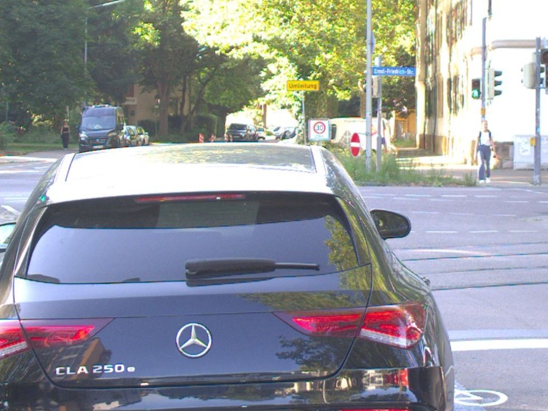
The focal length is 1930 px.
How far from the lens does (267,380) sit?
5.94m

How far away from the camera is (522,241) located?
83.8ft

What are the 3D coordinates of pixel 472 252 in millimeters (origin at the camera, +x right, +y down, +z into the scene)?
(2385, 562, 23254)

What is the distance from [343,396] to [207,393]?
0.42 m

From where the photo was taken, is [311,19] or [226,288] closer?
[226,288]

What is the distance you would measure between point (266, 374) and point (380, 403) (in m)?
0.36

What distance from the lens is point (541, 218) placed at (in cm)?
3135

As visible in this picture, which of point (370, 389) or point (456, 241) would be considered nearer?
point (370, 389)

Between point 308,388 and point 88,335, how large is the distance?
697 millimetres

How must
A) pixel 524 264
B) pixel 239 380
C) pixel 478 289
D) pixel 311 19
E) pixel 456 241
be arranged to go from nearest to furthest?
pixel 239 380 → pixel 478 289 → pixel 524 264 → pixel 456 241 → pixel 311 19

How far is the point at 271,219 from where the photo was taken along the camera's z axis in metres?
6.14

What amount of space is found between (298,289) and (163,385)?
53 cm

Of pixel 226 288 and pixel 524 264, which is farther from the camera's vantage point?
pixel 524 264

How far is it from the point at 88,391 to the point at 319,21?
60.9 m

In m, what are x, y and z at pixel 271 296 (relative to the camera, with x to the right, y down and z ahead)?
(-0.01, 0.28, 6.05)

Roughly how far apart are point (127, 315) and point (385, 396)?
0.83 metres

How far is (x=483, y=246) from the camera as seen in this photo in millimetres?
24469

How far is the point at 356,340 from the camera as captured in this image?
6047mm

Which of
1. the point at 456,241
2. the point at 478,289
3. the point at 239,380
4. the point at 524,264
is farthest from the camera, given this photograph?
the point at 456,241

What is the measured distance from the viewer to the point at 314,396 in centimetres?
600

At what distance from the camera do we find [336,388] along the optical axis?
236 inches

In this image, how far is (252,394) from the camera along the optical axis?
236 inches

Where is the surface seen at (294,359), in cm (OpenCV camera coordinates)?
(6, 47, 598)
